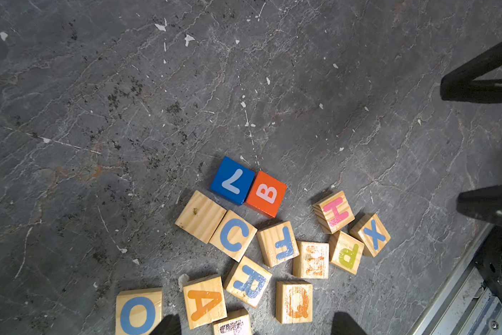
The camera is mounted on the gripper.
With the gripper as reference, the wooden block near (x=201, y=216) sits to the left.
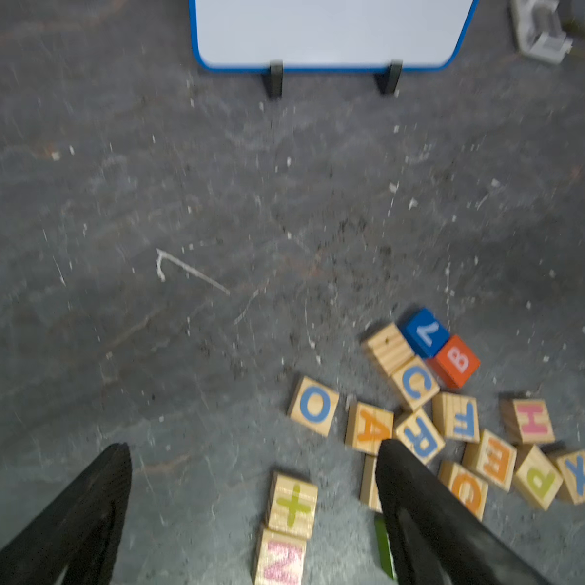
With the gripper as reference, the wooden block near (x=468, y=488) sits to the right.
